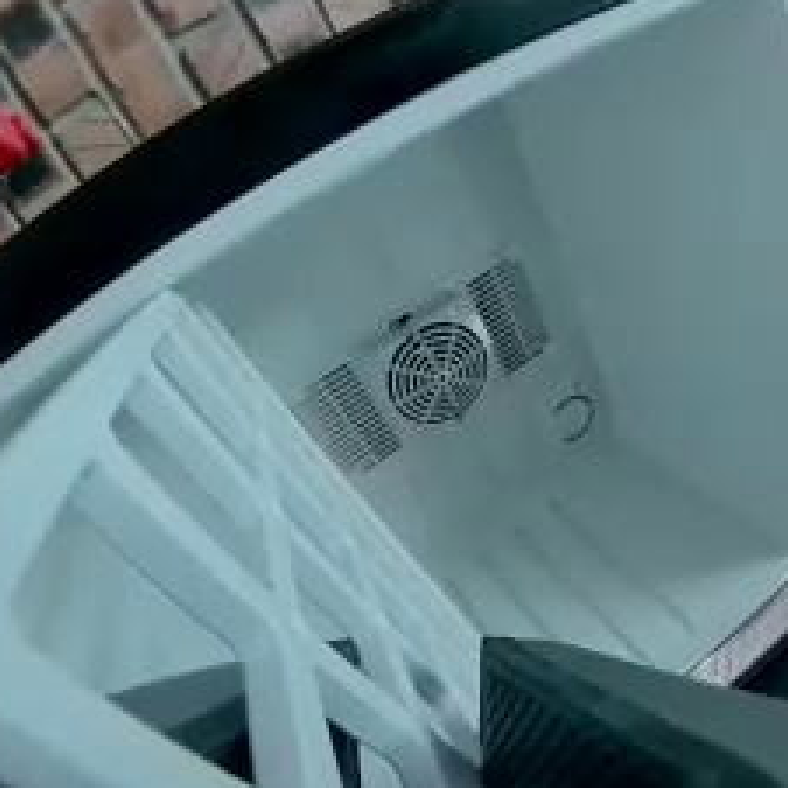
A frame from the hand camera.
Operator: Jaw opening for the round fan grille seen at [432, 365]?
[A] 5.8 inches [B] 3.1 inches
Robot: [B]
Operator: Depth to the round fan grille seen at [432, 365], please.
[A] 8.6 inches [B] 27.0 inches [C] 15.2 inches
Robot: [C]
